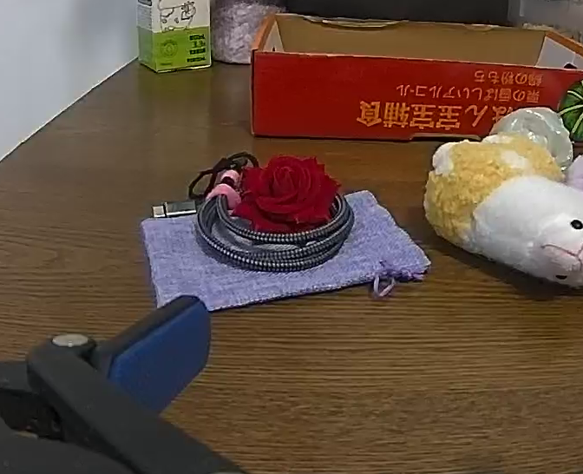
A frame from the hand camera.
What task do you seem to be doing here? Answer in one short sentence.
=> I may be about to pick up or tidy the items on the table, but nothing is in my grip yet.
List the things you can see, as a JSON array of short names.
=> ["lavender drawstring pouch", "coiled gray braided cable", "red rose", "yellow and white plush animal", "red cardboard box", "green and white carton", "fuzzy pale purple object", "green striped object", "wooden table", "gripper finger with blue pad"]
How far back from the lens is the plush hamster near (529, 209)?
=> 30.6 centimetres
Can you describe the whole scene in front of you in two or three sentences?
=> A wooden table holds a lavender drawstring pouch with a coiled gray braided cable and a red rose on top of it. A yellow and white plush animal lies to the right, and behind are an open red cardboard box with upside-down printing and a green and white carton. Part of my gripper, dark with a blue pad, shows at the lower left.
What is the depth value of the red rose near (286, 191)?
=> 35.5 centimetres
